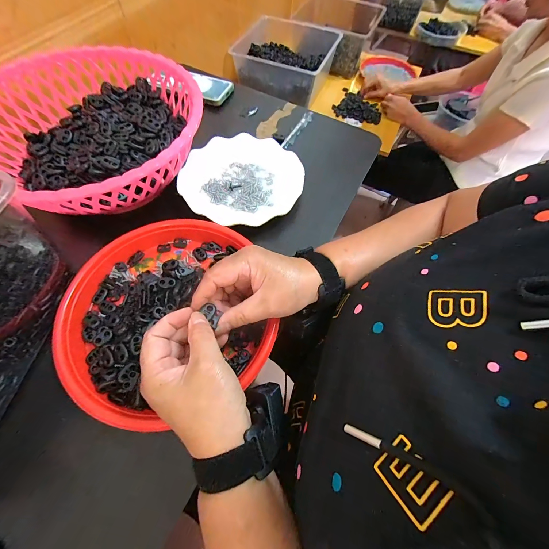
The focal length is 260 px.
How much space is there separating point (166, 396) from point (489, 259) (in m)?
0.256

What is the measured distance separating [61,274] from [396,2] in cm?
166.7

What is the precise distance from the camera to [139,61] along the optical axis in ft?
1.317

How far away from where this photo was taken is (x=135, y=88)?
1.357 feet

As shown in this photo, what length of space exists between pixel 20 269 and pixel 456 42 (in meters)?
1.712

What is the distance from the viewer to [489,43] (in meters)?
1.146

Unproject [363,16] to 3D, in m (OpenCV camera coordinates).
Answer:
(0.381, -1.103, 1.120)

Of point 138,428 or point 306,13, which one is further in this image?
point 306,13

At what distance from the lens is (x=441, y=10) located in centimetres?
125.3

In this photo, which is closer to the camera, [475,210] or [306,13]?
[475,210]

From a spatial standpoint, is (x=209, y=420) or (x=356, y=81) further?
(x=356, y=81)

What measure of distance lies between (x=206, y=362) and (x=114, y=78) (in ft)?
1.584

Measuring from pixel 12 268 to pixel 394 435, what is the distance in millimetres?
348

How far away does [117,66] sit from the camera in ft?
1.338

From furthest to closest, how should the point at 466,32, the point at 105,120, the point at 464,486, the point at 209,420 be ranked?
the point at 466,32 → the point at 105,120 → the point at 209,420 → the point at 464,486

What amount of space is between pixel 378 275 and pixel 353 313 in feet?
0.151

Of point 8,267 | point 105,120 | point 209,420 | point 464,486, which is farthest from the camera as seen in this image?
point 105,120

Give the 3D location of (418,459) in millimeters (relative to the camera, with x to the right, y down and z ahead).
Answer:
(79, 101, 143)

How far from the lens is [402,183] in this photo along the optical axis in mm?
990

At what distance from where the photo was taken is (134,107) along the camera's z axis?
1.324 ft

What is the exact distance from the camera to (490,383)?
15.4cm

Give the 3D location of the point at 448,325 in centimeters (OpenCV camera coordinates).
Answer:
(11.8, 3.5, 17.8)

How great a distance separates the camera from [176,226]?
35.6cm
